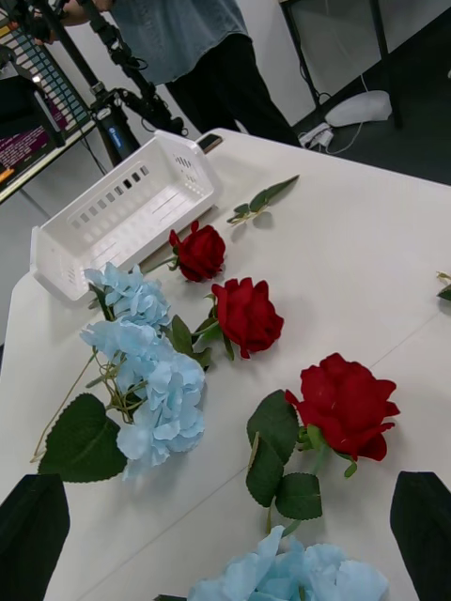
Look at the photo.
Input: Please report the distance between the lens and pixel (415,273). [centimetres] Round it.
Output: Roughly 38 centimeters.
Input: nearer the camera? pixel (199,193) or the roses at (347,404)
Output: The roses at (347,404).
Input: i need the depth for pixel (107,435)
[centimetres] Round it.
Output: Roughly 36 centimeters.
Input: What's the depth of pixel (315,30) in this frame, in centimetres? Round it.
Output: Roughly 222 centimeters.
